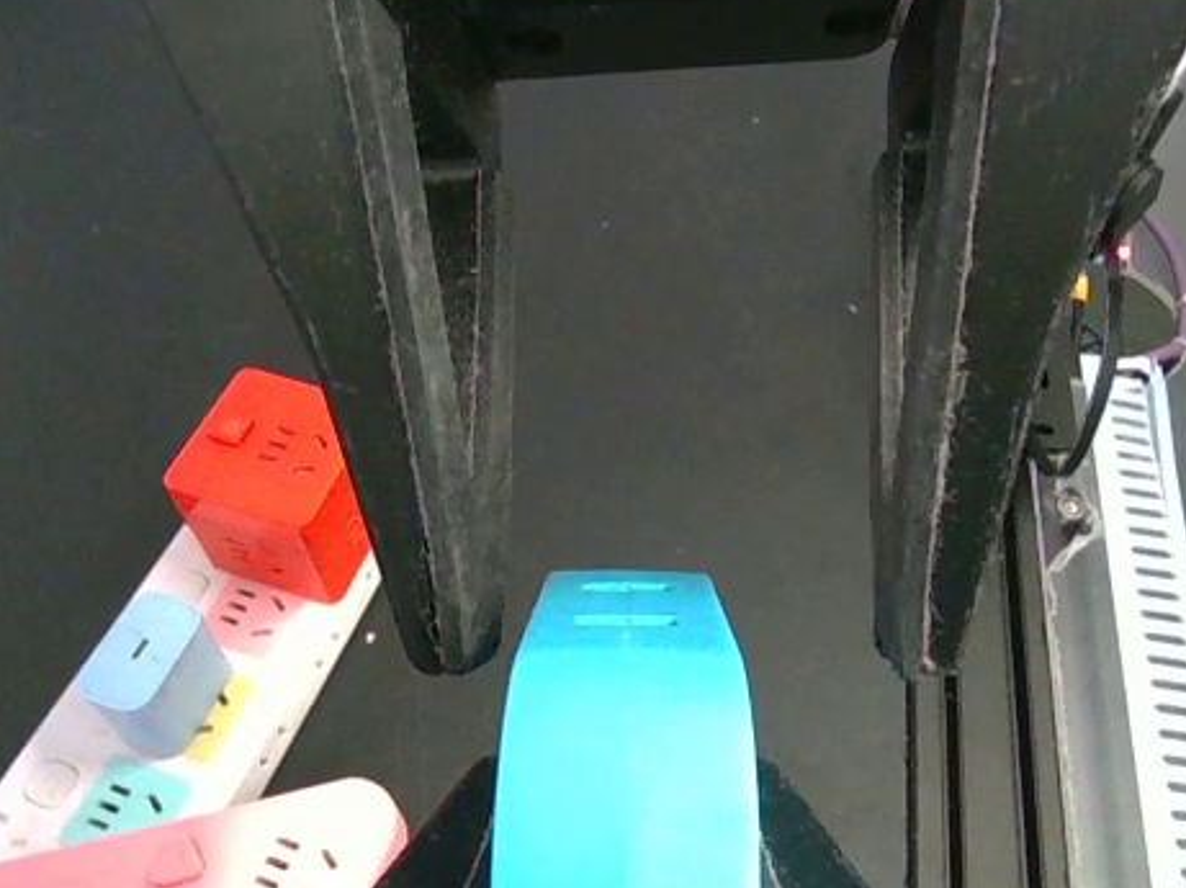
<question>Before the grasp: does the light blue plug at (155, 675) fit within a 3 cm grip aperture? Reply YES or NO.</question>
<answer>NO</answer>
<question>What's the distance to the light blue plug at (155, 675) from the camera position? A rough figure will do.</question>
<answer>about 33 cm</answer>
